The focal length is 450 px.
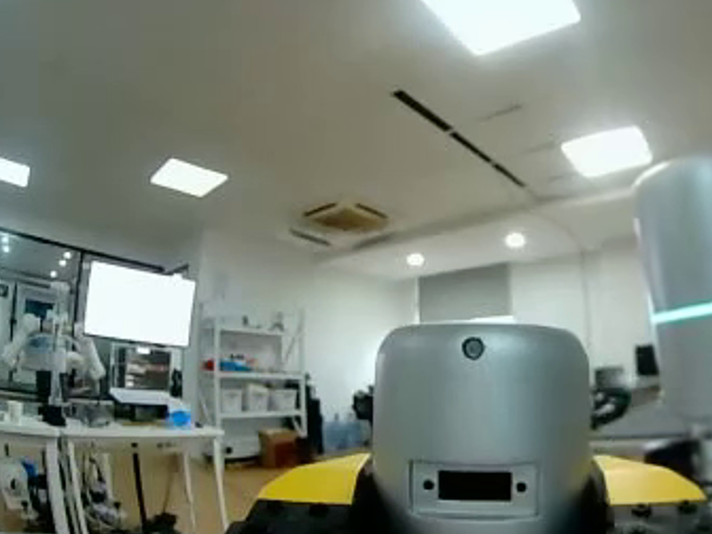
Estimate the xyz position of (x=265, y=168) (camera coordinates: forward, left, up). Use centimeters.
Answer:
(364.4, 77.7, 79.8)

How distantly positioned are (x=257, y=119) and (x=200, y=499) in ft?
9.143

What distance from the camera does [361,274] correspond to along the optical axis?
6.035 meters

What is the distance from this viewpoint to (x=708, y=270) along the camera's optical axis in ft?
0.741

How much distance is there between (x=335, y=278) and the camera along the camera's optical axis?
5.837 m

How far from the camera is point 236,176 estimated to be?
3802mm

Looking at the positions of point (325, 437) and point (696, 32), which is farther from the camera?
point (325, 437)

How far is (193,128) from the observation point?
303.2cm

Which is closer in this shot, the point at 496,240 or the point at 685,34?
the point at 685,34

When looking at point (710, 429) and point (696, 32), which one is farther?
point (696, 32)

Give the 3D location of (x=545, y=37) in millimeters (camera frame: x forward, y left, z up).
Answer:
(1982, -918, 1228)

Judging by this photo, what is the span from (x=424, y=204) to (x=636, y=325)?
262.3cm

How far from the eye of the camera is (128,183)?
3833 millimetres

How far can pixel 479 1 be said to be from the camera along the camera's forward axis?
67.77 inches

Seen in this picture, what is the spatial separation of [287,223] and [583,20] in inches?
143.43

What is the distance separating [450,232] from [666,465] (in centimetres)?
459.8

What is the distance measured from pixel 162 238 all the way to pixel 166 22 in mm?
3642

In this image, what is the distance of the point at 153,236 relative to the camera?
17.147ft

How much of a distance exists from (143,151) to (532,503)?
3834mm

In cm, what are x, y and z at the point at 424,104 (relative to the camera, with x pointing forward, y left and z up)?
(272.2, -40.0, 103.5)

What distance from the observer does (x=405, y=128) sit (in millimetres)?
3016

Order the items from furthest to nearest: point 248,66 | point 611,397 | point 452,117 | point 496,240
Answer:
point 496,240 > point 611,397 > point 452,117 > point 248,66

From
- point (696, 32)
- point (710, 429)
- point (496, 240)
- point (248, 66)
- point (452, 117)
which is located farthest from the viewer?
point (496, 240)
